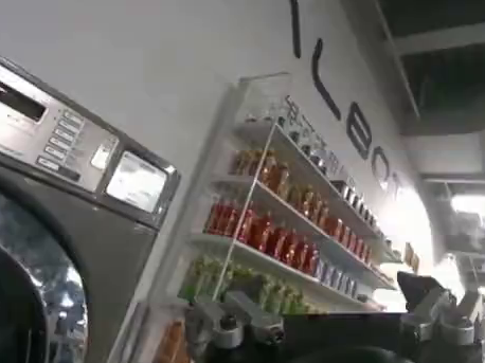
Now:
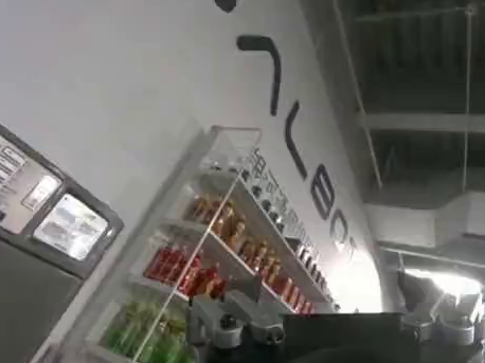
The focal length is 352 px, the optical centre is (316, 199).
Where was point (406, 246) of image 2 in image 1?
[451, 174]
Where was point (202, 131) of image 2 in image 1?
[232, 85]
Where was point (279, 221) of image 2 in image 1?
[321, 165]
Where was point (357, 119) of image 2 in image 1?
[385, 47]
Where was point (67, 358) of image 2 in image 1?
[154, 310]
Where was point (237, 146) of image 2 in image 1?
[269, 94]
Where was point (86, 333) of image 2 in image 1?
[165, 287]
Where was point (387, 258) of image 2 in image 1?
[433, 189]
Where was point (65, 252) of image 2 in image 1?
[136, 206]
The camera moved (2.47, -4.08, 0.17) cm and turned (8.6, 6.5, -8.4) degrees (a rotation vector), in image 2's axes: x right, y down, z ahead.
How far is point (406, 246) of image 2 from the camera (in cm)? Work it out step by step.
Match in image 1: (451, 174)
Lens distortion: small
Without the rotation = (451, 174) rotated by (-8.6, -6.5, 8.4) degrees = (406, 243)
Parallax in y = 243 - 246 = -3 px, too small to triangulate
Depth ≈ 605.5 cm
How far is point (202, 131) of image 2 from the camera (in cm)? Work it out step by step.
Match in image 1: (232, 85)
Lens distortion: small
Without the rotation = (232, 85) rotated by (-8.6, -6.5, 8.4) degrees = (207, 125)
Parallax in y = 125 - 131 = -6 px, too small to triangulate
Depth ≈ 217.0 cm
